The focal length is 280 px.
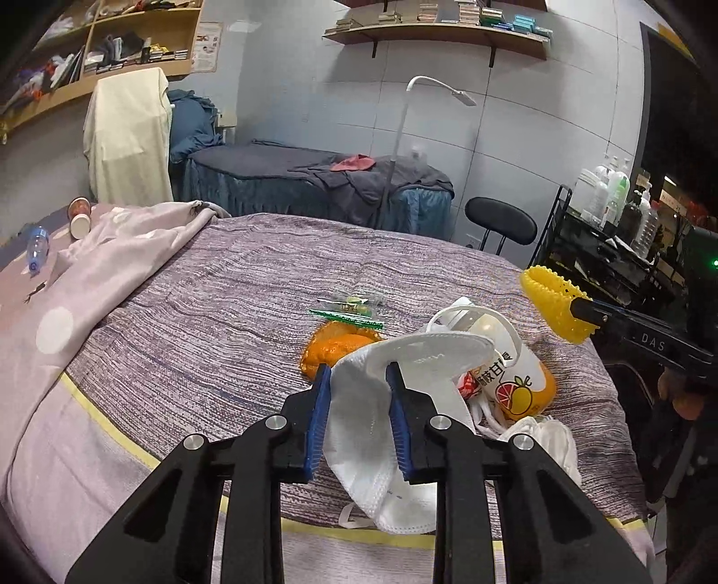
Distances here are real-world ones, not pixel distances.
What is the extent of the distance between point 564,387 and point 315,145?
1.90 m

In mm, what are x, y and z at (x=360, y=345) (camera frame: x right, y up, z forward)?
(0, -36, 221)

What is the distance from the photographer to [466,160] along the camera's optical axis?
111.3cm

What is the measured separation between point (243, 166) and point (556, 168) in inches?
55.44

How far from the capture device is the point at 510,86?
80.3cm

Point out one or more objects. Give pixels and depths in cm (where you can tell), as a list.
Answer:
- black trolley (597, 251)
- pale pink quilt (134, 242): 31.7 cm
- clear bottle (37, 247)
- white face mask (382, 426): 12.3 cm
- black stool (501, 220): 94.9 cm
- floor lamp (399, 134)

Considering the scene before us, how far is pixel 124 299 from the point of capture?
286 mm

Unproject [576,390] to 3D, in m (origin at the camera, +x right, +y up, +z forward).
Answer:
(0.244, -0.100, 0.227)

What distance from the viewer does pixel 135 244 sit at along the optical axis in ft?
1.04

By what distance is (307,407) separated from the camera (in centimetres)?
8.9

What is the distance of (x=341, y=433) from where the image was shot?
5.03 inches

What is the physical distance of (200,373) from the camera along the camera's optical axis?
0.22 meters

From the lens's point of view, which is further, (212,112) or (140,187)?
(212,112)

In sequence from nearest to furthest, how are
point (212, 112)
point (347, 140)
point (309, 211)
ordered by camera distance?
point (309, 211) < point (347, 140) < point (212, 112)

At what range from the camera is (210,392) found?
0.656ft

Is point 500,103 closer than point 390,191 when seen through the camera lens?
No

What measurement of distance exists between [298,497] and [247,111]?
2.84m

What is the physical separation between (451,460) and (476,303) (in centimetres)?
29.6
